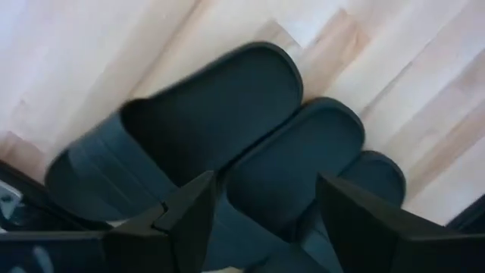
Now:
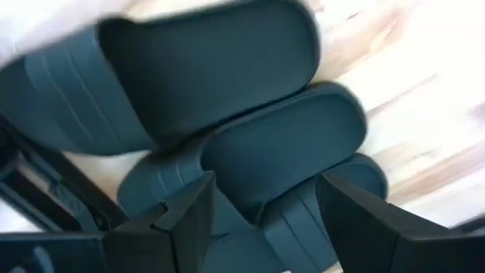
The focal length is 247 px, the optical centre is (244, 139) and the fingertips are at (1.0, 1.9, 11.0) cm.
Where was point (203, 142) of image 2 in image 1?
[226, 179]
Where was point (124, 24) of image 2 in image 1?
[139, 103]
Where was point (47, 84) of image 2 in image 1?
[89, 169]
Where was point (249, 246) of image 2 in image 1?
[292, 263]
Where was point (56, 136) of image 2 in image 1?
[103, 210]
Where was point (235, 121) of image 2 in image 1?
[249, 153]
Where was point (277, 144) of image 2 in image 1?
[290, 163]
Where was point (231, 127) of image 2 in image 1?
[247, 159]
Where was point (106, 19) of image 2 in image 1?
[124, 104]
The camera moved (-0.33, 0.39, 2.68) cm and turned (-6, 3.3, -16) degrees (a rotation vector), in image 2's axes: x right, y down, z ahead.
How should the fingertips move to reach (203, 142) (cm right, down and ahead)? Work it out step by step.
In image 1: (226, 179)
Lens distortion: small
With the camera's turn undone = (226, 179) rotated by (6, -3.3, 16) degrees = (205, 145)
Shift in y = 145 − 142 = 3 px, too small to triangulate
Depth by eye ≈ 20.1 cm
Right of the camera = (x − centre x) × depth / focal length = (203 − 244) × 20.1 / 247 = -3.3 cm
Down from the camera = (y − centre y) × depth / focal length = (142 − 139) × 20.1 / 247 = 0.2 cm
From the fingertips = (right, down, depth) − fingertips = (-3.3, 0.2, 20.1) − (1.0, 1.9, 11.0) = (-4.3, -1.7, 9.1) cm
If I closed now, would that point be between the fingertips? no
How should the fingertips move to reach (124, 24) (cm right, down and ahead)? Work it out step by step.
In image 1: (139, 103)
Lens distortion: small
With the camera's turn undone = (139, 103) rotated by (6, -3.3, 16) degrees = (137, 44)
Shift in y = 44 − 24 = 20 px
Pixels from centre = 44 − 139 = -95 px
Depth = (focal length × move down − pixels from centre × move ahead) / shift = (247 × 0.39 − (-95) × 2.68) / 20 = (96.33 − (-254.6)) / 20 = 350.93 / 20 = 17.5 cm
Right of the camera ≈ -8.7 cm
Down from the camera ≈ -8.3 cm
From the fingertips = (right, down, depth) − fingertips = (-8.7, -8.3, 17.5) − (1.0, 1.9, 11.0) = (-9.7, -10.2, 6.5) cm
If I closed now, would that point be between the fingertips? no
